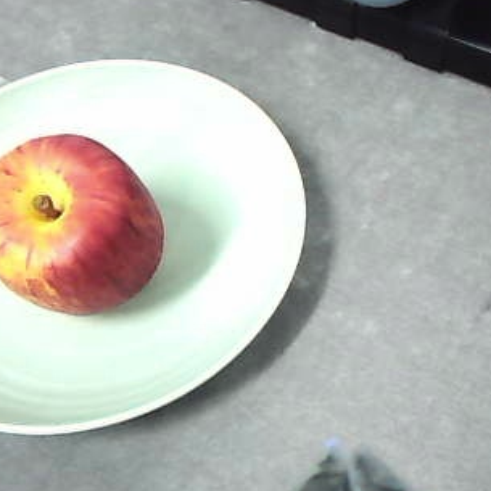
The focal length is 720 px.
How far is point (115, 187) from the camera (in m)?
0.279
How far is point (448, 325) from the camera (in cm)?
32.7
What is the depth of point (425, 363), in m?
0.320
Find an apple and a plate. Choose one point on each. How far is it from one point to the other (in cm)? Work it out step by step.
Apple: pixel (66, 222), depth: about 27.5 cm
Plate: pixel (190, 290), depth: about 33.3 cm
Difference across the image: about 4.1 cm
Depth difference = 33.3 - 27.5 = 5.8 cm
Distance = sqrt(difference across the image^2 + depth difference^2) = sqrt(4.1^2 + 5.8^2) = 7.1 cm
